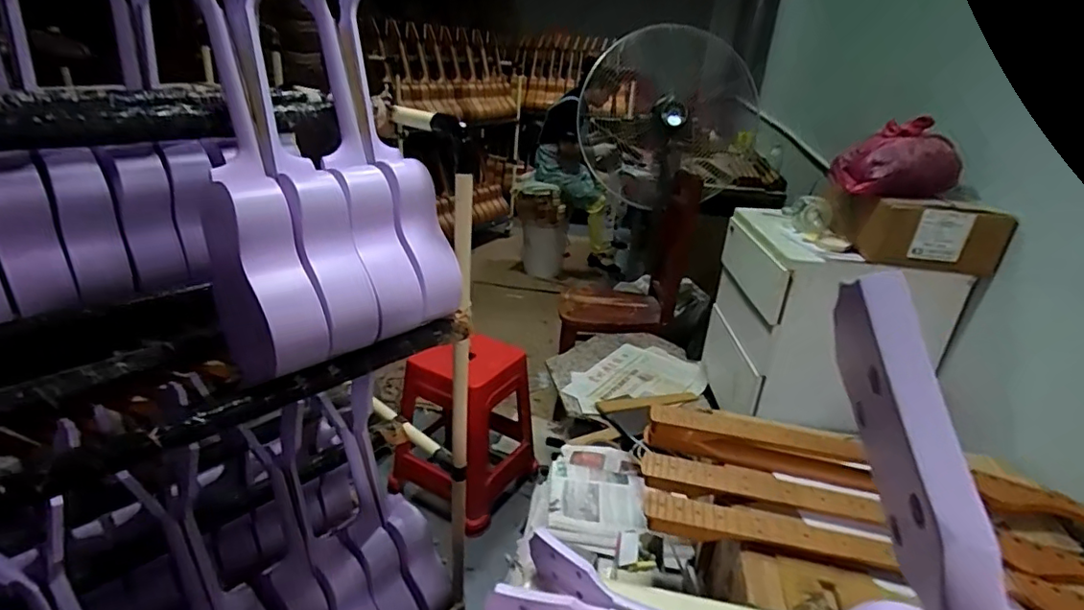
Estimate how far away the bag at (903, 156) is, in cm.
111.5
